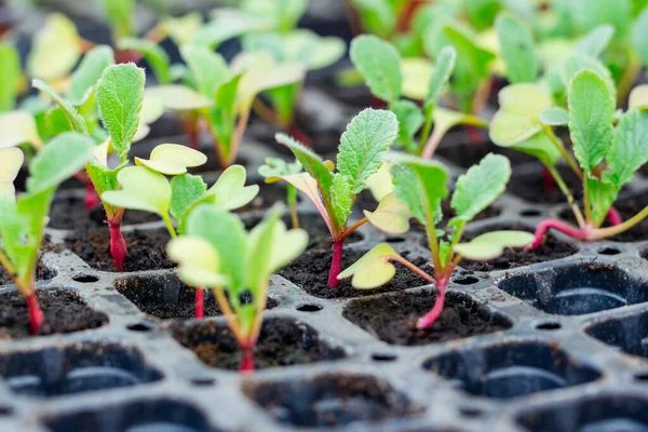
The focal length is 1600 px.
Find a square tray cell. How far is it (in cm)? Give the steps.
Location: (329, 400)
Endpoints: (245, 393), (422, 408)
Apparent size = sqrt((422 - 245)^2 + (408 - 393)^2) = 178 px
Physical size ≈ 4.1 cm
Distance from the camera = focal length * physical size / apparent size = 1600 * 4.1 / 178 = 36.9 cm
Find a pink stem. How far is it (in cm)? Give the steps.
Location: (561, 228)
Endpoints: (536, 232), (590, 229)
Apparent size = sqrt((590 - 536)^2 + (232 - 229)^2) = 54 px
Physical size ≈ 1.6 cm
Distance from the camera = focal length * physical size / apparent size = 1600 * 1.6 / 54 = 47.4 cm
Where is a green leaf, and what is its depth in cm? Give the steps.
Location: (590, 118)
Endpoints: (589, 70), (591, 170)
Apparent size = sqrt((591 - 589)^2 + (170 - 70)^2) = 100 px
Physical size ≈ 2.8 cm
Distance from the camera = focal length * physical size / apparent size = 1600 * 2.8 / 100 = 44.8 cm
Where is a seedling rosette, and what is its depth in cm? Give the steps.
Location: (429, 213)
Endpoints: (360, 288), (509, 163)
Apparent size = sqrt((509 - 360)^2 + (288 - 163)^2) = 194 px
Physical size ≈ 4.9 cm
Distance from the camera = focal length * physical size / apparent size = 1600 * 4.9 / 194 = 40.4 cm
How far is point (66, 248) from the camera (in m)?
0.466
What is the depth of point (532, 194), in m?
0.534
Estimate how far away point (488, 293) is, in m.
0.429
